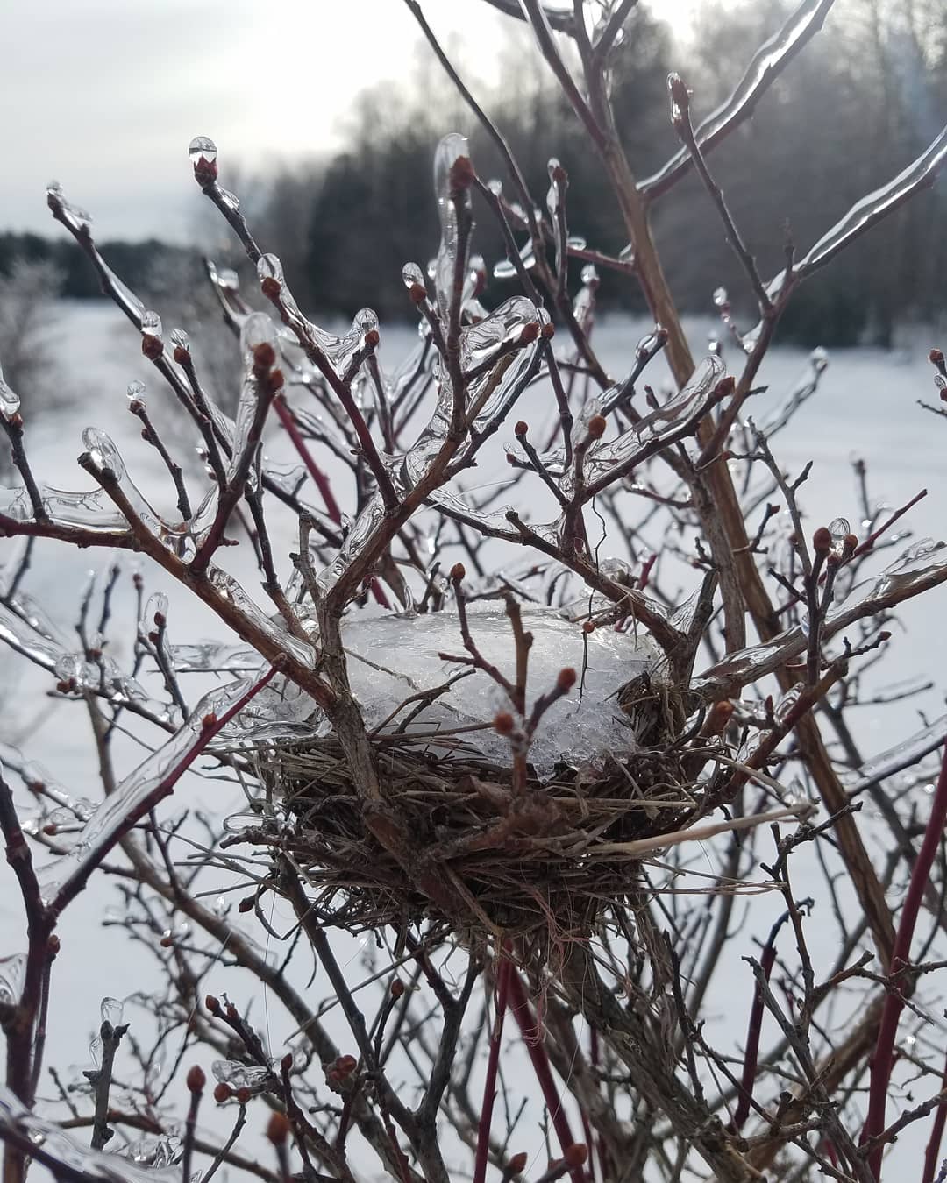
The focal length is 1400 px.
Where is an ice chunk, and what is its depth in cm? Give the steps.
Position in the image: (480, 699)
Opposite edges: (349, 662), (652, 669)
Size in the image = sqrt((652 - 349)**2 + (669 - 662)**2) = 303 px
Real size ~ 6.8 cm
Distance = focal length * real size / size in the image = 1400 * 6.8 / 303 = 31.4 cm
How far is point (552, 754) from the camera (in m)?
0.294
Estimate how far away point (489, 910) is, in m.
0.295
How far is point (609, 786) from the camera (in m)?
0.299
